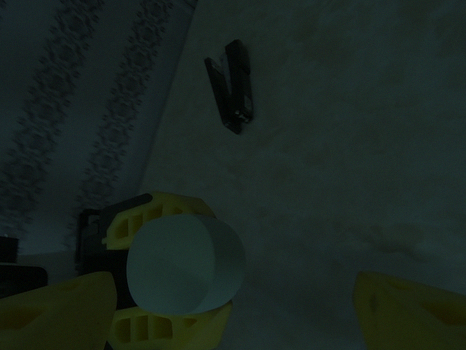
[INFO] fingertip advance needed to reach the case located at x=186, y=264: 17 mm
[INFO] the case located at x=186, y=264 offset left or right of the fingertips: left 19 mm
